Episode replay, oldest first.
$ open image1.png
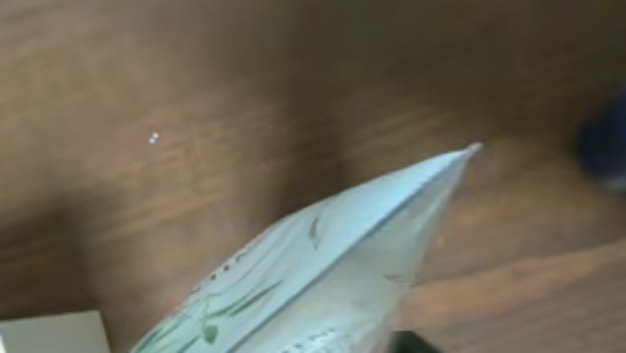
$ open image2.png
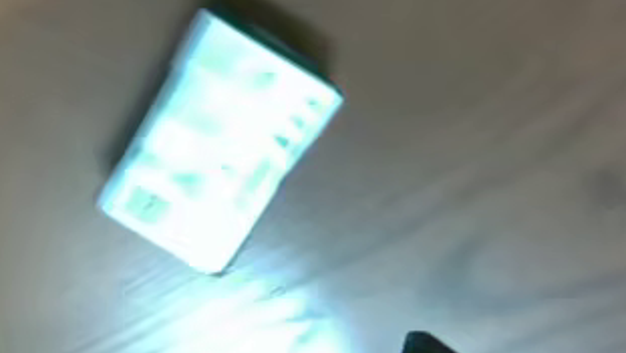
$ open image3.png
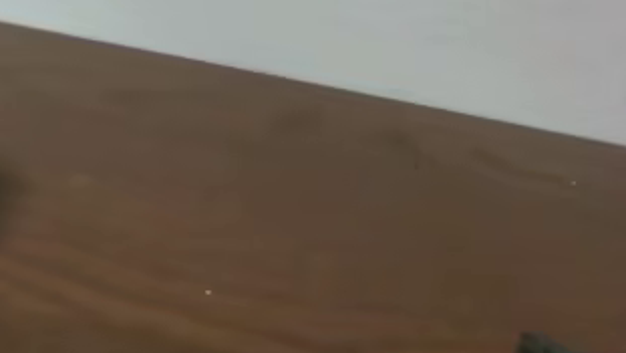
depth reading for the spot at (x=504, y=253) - 458 millimetres
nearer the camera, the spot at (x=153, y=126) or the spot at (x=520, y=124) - the spot at (x=153, y=126)
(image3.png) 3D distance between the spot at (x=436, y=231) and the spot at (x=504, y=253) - 44 millimetres
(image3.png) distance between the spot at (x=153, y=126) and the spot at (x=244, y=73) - 145 millimetres
